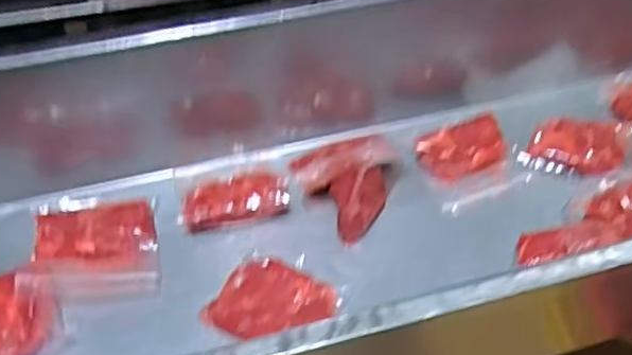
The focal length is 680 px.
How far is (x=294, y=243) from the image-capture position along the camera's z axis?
0.97 m

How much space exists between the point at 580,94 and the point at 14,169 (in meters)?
0.92

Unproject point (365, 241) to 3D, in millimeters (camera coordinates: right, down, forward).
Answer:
(74, 93, 968)

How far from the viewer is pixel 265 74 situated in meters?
1.12

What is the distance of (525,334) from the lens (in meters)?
1.32

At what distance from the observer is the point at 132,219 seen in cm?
99.9

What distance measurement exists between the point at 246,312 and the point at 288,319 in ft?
0.18

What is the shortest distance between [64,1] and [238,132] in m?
0.30

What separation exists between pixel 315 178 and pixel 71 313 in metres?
0.36

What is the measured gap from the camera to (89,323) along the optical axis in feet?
3.02

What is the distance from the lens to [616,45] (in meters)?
1.16

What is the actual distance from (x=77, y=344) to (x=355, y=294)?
35.2cm

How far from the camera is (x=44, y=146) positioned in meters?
1.09

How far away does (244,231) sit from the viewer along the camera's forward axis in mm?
995

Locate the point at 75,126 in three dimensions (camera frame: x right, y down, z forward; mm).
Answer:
(-337, -66, 1085)

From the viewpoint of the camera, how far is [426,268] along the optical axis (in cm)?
92.8

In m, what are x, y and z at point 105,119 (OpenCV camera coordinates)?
(-0.295, -0.078, 1.079)
